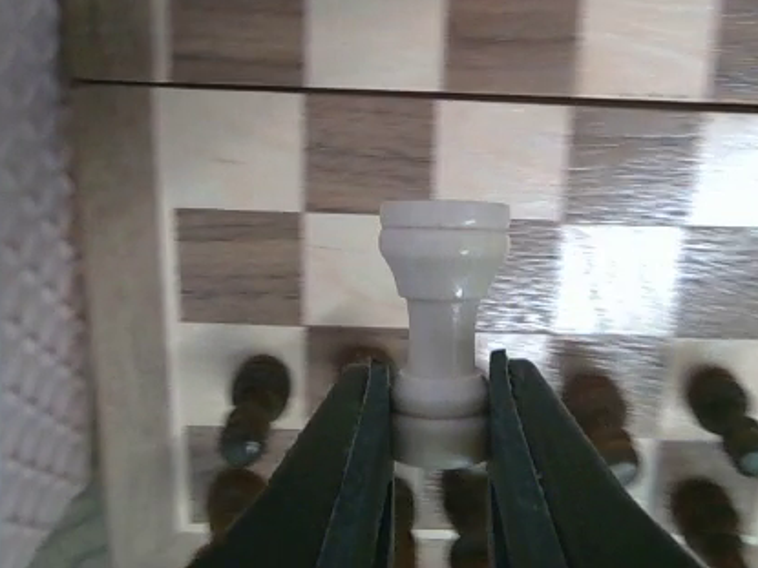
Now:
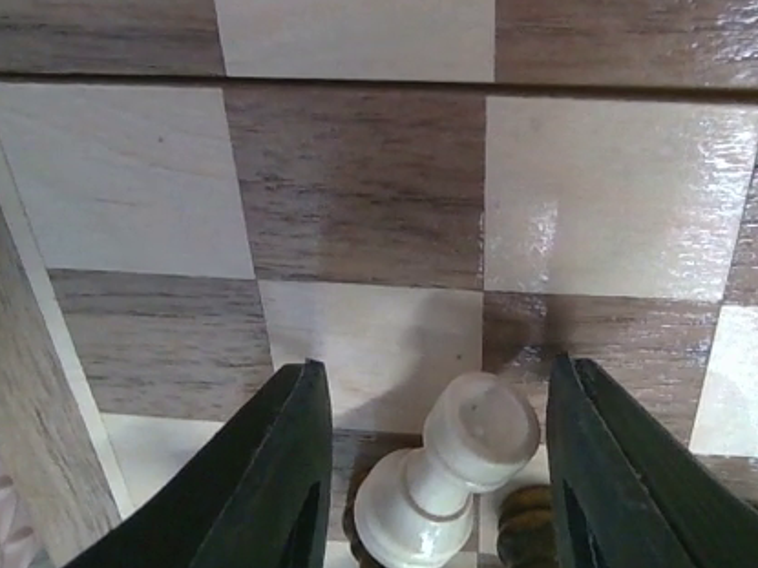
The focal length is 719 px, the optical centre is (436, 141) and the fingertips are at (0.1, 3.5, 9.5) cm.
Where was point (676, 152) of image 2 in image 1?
[528, 130]
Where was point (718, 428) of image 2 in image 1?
[564, 313]
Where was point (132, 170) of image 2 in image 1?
[241, 142]
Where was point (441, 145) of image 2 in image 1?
[415, 126]
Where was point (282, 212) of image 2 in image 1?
[325, 166]
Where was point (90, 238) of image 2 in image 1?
[206, 186]
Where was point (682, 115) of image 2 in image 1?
[530, 110]
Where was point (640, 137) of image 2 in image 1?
[510, 122]
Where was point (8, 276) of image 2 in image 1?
[147, 214]
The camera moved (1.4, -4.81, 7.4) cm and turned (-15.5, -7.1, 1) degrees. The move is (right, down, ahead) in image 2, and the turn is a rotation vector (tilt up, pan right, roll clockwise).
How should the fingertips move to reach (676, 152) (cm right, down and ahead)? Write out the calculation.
Match in image 1: (528, 130)
Lens distortion: small
With the camera's turn undone = (528, 130) rotated by (15.5, 7.1, -1) degrees = (625, -76)
Disparity in y = -76 - 152 = -228 px
Pixels from centre = -76 - 141 = -217 px
Depth = (focal length × move down - pixels from centre × move ahead) / disparity = (719 × (-4.81) - (-217) × 7.4) / (-228) = (-3458.39 - (-1605.8)) / (-228) = -1852.59 / (-228) = 8.1 cm
Right of the camera = (x - centre x) × depth / focal length = (676 - 436) × 8.1 / 719 = 2.7 cm
Down from the camera = (y - centre y) × depth / focal length = (152 - 141) × 8.1 / 719 = 0.1 cm
From the fingertips = (right, down, depth) - fingertips = (2.7, 0.1, 8.1) - (0.1, 3.5, 9.5) = (2.6, -3.4, -1.4) cm
Between the fingers? no
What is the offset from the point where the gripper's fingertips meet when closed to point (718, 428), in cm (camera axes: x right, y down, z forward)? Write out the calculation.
Match in image 1: (564, 313)
Lens distortion: small
With the camera's turn undone = (564, 313) rotated by (15.5, 7.1, -1) degrees = (655, 114)
Disparity in y = 114 - 428 = -314 px
Pixels from centre = 114 - 141 = -27 px
Depth = (focal length × move down - pixels from centre × move ahead) / disparity = (719 × (-4.81) - (-27) × 7.4) / (-314) = (-3458.39 - (-199.8)) / (-314) = -3258.59 / (-314) = 10.4 cm
Right of the camera = (x - centre x) × depth / focal length = (718 - 436) × 10.4 / 719 = 4.1 cm
Down from the camera = (y - centre y) × depth / focal length = (428 - 141) × 10.4 / 719 = 4.2 cm
From the fingertips = (right, down, depth) - fingertips = (4.1, 4.2, 10.4) - (0.1, 3.5, 9.5) = (4.0, 0.7, 0.9) cm
Between the fingers? maybe
